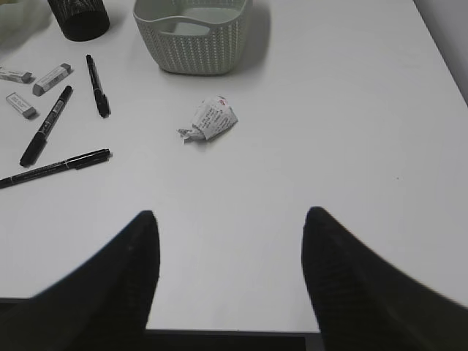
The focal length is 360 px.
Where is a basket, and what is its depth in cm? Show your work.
Location: (192, 36)
Edges: (142, 37), (246, 37)
Span in the image = 246 - 142 = 104 px
True span ≈ 13.7 cm
Depth = focal length × true span / span in the image = 360 × 13.7 / 104 = 47.4 cm
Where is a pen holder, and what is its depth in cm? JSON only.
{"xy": [82, 18], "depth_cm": 56.2}
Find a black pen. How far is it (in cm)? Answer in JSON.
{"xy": [101, 100], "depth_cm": 48.2}
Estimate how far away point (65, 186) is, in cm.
40.8
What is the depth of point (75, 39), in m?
0.583
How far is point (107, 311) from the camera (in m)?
0.076
